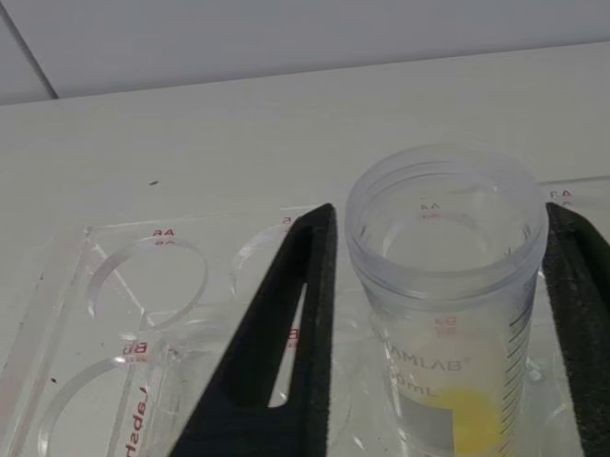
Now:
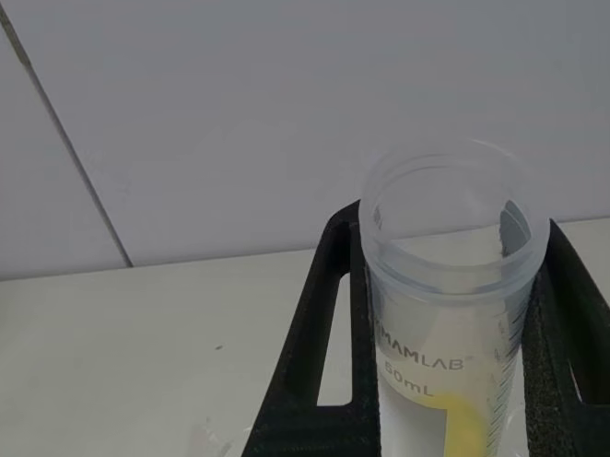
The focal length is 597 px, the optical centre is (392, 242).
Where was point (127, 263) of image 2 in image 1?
[51, 94]
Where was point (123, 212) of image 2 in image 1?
[32, 17]
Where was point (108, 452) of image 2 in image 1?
[7, 301]
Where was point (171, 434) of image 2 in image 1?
[88, 280]
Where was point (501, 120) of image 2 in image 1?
out of view
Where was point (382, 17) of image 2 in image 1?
out of view
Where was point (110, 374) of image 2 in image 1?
[17, 214]
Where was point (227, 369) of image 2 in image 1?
[162, 207]
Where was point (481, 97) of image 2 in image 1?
out of view
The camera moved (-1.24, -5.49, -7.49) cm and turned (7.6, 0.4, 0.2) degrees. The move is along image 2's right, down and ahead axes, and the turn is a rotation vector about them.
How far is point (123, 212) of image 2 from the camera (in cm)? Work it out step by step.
In image 1: (32, 17)
Lens distortion: small
With the camera's turn undone = (32, 17) rotated by (-7.6, -0.4, -0.2) degrees = (40, 104)
Disparity in y = 104 - 212 = -108 px
Pixels from centre = 104 - 242 = -138 px
Depth = (focal length * move down - pixels from centre * move ahead) / disparity = (597 * (-5.49) - (-138) * (-7.49)) / (-108) = (-3277.53 - 1033.62) / (-108) = -4311.15 / (-108) = 39.9 cm
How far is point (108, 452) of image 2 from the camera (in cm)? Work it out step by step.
In image 1: (7, 301)
Lens distortion: small
With the camera's turn undone = (7, 301) rotated by (-7.6, -0.4, -0.2) degrees = (-7, 384)
Disparity in x = -7 - 108 = -115 px
Pixels from centre = -7 - 392 = -399 px
Depth = (focal length * move right - pixels from centre * move ahead) / disparity = (597 * (-1.24) - (-399) * (-7.49)) / (-115) = (-740.28 - 2988.51) / (-115) = -3728.79 / (-115) = 32.4 cm
